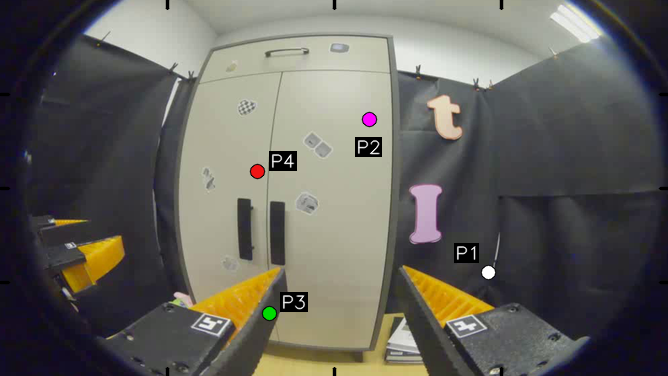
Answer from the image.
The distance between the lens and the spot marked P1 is 87.4 cm.
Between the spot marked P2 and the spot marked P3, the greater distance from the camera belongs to the spot marked P2.
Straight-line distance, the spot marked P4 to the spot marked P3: 36.6 cm.
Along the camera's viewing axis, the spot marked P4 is 42.4 cm out.
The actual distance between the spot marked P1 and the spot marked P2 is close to 114.1 cm.
